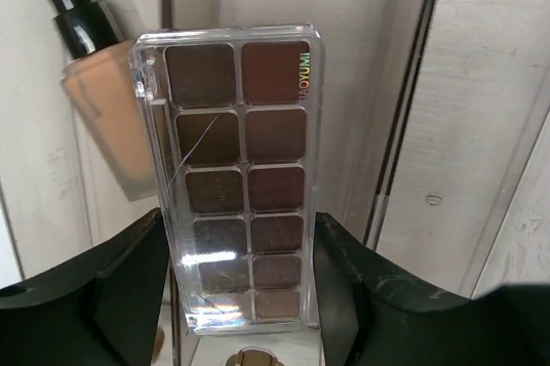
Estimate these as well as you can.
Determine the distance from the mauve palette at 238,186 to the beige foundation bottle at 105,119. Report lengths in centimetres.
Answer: 8.3 cm.
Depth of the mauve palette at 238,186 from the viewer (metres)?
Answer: 0.131 m.
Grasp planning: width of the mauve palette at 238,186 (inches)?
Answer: 2.0 in.
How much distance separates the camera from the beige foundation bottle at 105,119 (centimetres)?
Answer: 17.9 cm.
